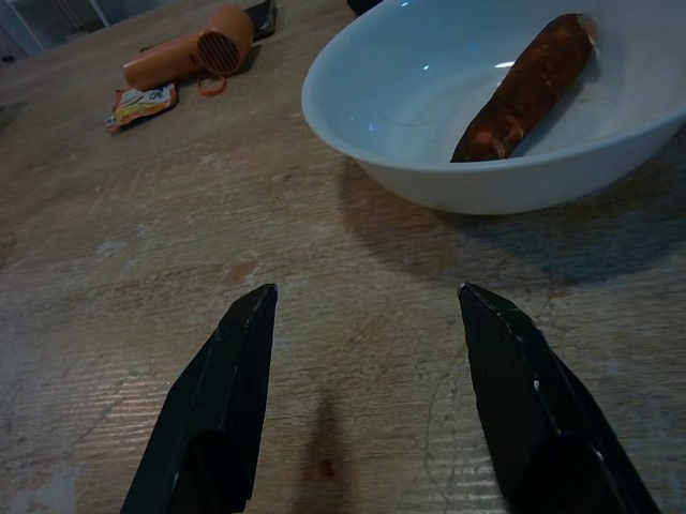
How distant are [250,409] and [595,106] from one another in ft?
0.568

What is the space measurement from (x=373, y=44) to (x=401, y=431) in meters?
0.165

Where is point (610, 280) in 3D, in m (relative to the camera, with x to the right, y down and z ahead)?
(0.080, 0.007, 0.132)

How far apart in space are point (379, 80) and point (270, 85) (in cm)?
12.6

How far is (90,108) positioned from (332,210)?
0.332m

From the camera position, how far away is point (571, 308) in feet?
0.426

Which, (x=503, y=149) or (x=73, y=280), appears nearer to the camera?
(x=503, y=149)

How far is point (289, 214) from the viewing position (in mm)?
203

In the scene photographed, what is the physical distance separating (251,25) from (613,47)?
27.3 cm

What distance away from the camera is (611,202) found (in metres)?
0.149

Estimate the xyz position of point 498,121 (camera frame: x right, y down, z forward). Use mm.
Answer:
(56, -50, 161)

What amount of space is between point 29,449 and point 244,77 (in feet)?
0.879

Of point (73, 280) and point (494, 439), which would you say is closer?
point (494, 439)

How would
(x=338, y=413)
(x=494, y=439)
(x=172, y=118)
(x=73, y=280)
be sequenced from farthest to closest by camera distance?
(x=172, y=118) → (x=73, y=280) → (x=338, y=413) → (x=494, y=439)

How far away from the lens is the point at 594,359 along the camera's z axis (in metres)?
0.119

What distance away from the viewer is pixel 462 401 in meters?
0.125

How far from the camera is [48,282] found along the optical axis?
9.25 inches

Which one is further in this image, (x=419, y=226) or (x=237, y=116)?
(x=237, y=116)

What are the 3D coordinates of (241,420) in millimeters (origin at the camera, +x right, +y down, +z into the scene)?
(-18, 29, 76)

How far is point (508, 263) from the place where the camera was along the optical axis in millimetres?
148

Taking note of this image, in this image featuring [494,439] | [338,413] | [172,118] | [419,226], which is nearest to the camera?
[494,439]

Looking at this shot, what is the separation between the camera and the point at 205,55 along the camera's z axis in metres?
0.330

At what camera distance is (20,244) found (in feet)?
0.894
